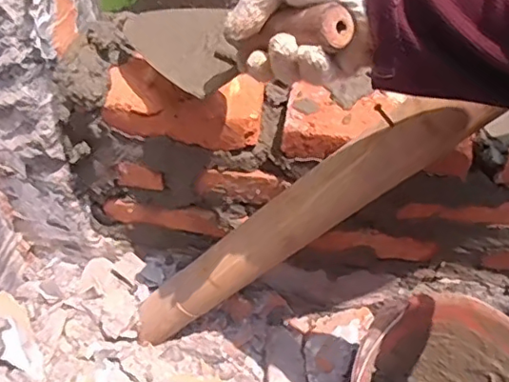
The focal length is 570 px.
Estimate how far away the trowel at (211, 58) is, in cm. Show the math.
Edge pixels: (124, 36), (354, 30)
Actual span ≈ 19.4 cm
Span in pixels = √((354 - 124)² + (36 - 30)²) = 230 px
Depth = focal length · actual span / span in pixels = 570 · 19.4 / 230 = 48.1 cm
